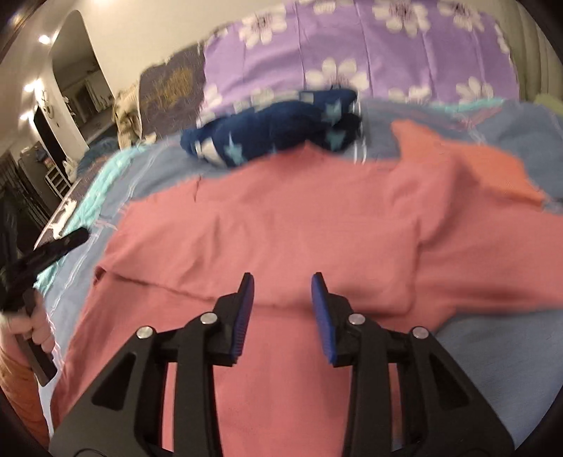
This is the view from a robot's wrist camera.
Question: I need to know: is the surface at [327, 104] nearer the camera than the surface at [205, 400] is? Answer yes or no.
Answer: No

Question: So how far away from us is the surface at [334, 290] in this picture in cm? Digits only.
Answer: 14.5

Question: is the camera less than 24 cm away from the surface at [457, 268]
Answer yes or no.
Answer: Yes

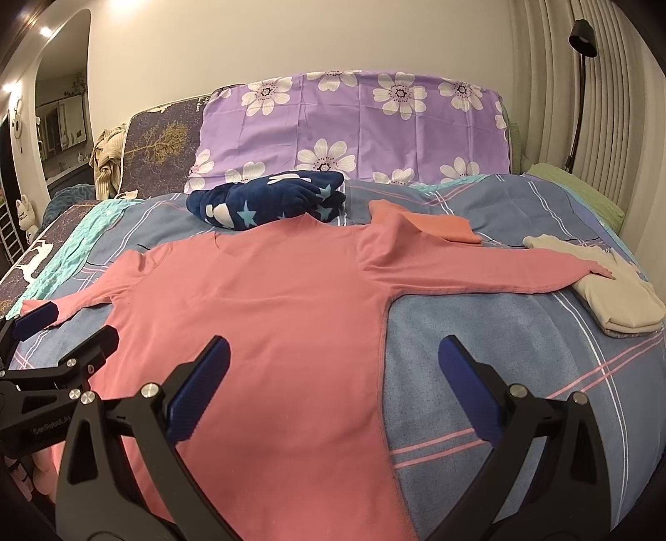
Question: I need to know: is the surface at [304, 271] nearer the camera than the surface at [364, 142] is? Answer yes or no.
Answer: Yes

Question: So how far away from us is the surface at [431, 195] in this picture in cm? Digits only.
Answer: 73.6

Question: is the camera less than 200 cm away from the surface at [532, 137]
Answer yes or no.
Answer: Yes

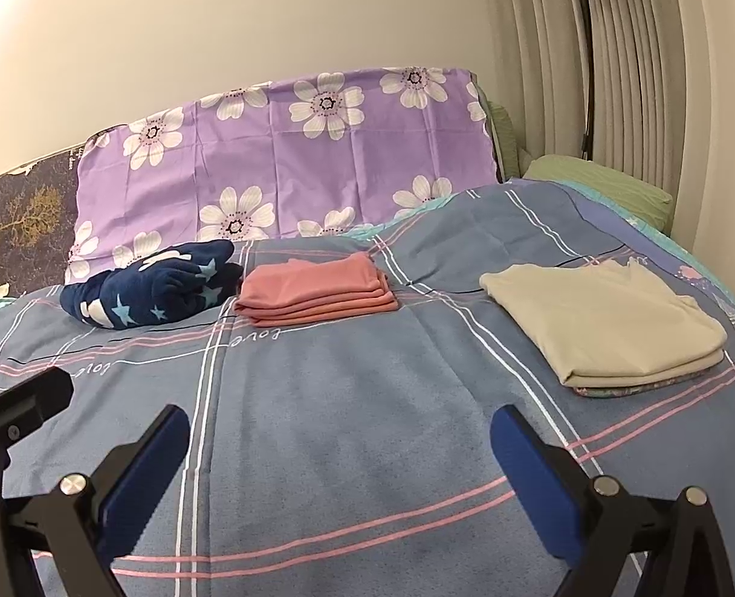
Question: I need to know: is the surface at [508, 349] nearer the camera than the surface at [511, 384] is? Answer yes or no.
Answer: No

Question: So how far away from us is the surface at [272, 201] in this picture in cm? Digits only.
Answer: 104.8

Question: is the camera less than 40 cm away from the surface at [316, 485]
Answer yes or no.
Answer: Yes

